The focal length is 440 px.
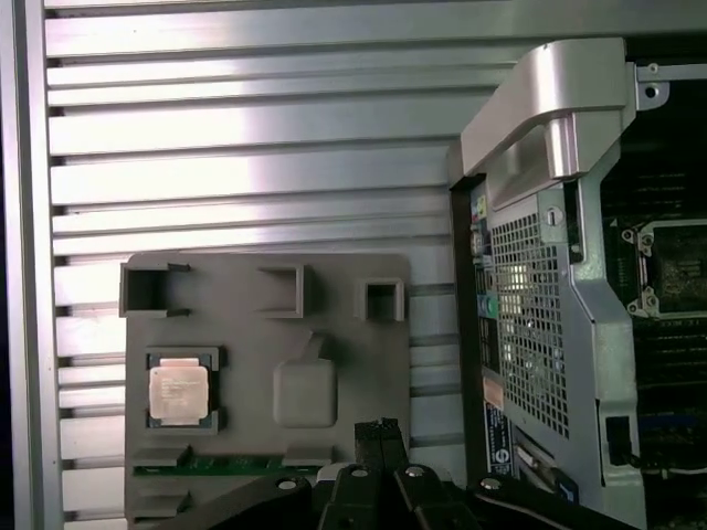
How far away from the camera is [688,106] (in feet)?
0.79

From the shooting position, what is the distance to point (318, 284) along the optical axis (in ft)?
1.12

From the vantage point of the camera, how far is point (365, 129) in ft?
1.15

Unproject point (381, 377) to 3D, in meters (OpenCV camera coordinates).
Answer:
(0.024, 0.083, 0.340)

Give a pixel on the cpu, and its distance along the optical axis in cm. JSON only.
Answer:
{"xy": [182, 389], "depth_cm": 32.1}

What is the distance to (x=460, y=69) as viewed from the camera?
0.35m

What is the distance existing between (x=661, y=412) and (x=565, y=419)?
0.18 meters

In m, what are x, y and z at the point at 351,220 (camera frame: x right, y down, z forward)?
(0.000, -0.039, 0.349)

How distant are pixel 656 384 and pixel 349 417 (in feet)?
0.77

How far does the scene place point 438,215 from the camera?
351 mm

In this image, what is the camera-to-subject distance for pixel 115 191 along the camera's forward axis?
1.134ft

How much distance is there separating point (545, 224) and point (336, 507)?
0.15 meters

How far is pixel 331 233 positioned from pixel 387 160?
0.07m

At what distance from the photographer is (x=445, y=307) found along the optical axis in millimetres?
349

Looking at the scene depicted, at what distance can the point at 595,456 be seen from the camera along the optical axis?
0.595 feet
